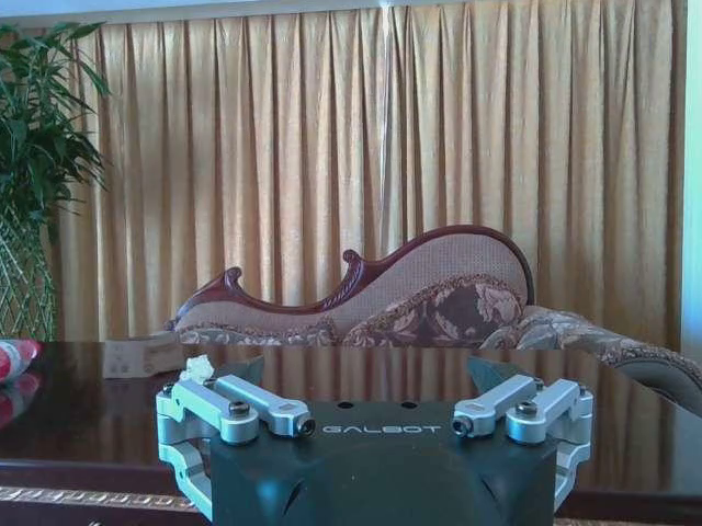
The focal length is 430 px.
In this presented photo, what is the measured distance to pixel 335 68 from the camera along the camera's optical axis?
2452 mm

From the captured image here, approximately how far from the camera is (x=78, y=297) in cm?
264.0

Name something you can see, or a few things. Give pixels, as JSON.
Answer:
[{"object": "bottle", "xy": [12, 359]}]

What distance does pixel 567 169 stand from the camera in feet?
7.776

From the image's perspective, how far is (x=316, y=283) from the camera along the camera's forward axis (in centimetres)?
253.1

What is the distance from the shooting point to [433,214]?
97.42 inches

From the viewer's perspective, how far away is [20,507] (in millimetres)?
396

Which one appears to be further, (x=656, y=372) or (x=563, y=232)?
(x=563, y=232)

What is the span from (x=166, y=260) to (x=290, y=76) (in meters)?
1.328

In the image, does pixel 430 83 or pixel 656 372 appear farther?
pixel 430 83

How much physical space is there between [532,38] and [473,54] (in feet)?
1.064

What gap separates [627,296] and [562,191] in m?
0.689

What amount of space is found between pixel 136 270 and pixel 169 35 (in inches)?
55.86

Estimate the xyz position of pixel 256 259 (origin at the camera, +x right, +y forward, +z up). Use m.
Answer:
(-0.538, 2.562, 0.038)

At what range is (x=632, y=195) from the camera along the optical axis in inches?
92.26

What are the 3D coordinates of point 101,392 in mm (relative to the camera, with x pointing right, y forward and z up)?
(-323, 562, -168)

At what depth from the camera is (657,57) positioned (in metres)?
2.314
